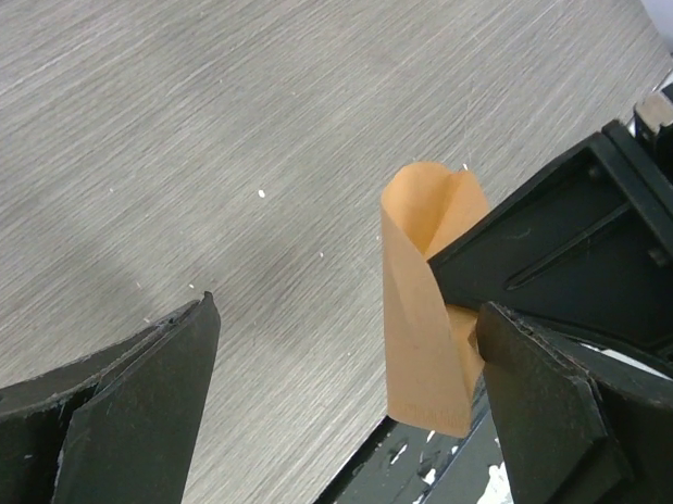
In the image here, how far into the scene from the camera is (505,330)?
0.122 meters

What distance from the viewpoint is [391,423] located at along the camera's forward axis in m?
0.367

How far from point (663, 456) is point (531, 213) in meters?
0.102

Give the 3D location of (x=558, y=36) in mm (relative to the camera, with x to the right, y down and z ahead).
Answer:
(231, -225, 475)

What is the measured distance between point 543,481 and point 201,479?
26.8 centimetres

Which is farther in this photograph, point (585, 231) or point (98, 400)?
point (585, 231)

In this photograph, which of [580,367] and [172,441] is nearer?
[580,367]

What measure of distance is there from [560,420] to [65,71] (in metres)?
0.332

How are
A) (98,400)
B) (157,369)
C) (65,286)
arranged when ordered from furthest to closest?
(65,286) → (157,369) → (98,400)

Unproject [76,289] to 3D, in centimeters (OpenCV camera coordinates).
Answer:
(-15.7, 2.3, 29.2)

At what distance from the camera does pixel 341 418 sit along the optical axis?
0.349 m

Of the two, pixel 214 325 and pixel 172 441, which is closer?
pixel 172 441

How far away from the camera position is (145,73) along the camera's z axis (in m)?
0.317

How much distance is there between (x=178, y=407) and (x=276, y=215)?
0.235 m

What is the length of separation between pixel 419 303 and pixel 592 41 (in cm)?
48.4

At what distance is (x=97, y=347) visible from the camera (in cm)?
29.3

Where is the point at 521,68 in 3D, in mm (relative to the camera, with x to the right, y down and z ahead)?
(181, -179, 449)

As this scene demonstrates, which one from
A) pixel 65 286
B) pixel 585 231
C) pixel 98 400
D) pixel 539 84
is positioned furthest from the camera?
pixel 539 84

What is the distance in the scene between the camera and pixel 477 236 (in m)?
0.161

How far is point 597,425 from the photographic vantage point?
76 millimetres

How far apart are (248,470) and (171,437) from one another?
234mm

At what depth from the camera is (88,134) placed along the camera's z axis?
0.301 m

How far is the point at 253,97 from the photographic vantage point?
344mm
